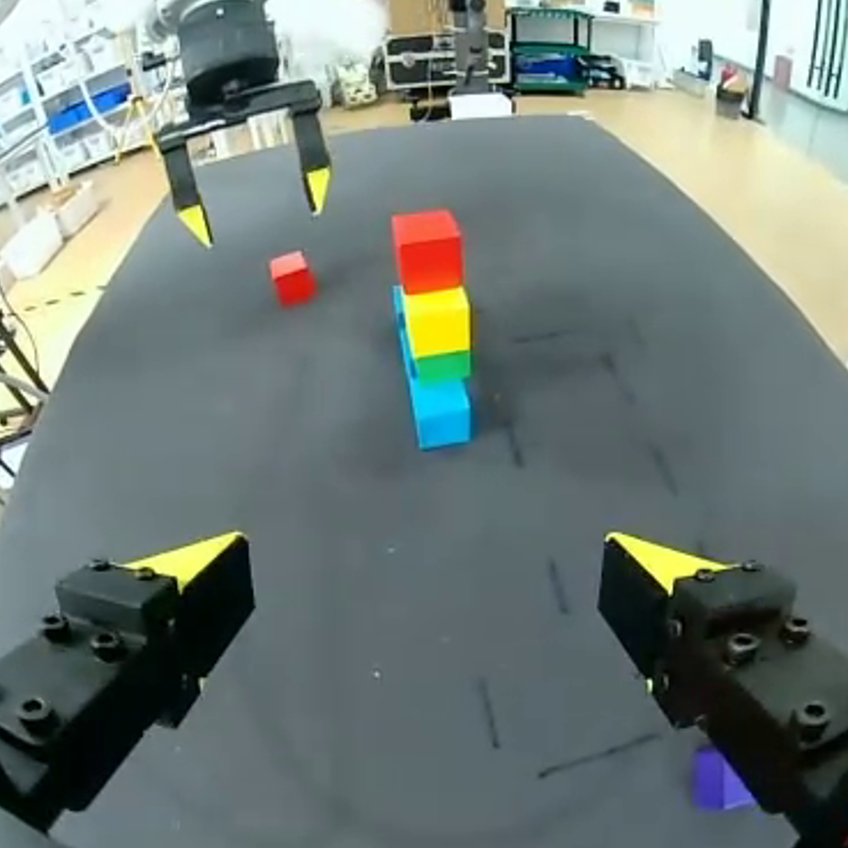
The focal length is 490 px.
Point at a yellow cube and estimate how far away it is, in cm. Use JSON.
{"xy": [436, 316], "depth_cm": 23.4}
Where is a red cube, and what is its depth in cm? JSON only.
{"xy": [425, 238], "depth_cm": 22.0}
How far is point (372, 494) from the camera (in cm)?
26.4
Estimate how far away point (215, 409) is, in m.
0.31
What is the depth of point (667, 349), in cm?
32.8
